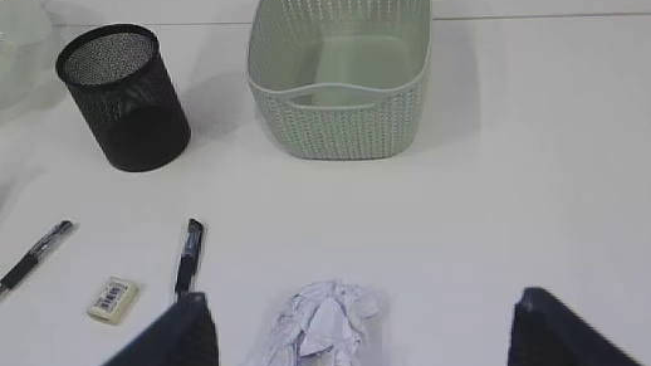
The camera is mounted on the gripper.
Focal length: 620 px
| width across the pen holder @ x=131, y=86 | 0.076 meters |
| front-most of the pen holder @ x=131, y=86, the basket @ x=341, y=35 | the pen holder |
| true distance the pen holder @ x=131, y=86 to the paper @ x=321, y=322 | 0.247 meters |
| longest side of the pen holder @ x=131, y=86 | 0.128 meters |
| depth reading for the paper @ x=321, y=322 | 0.405 meters |
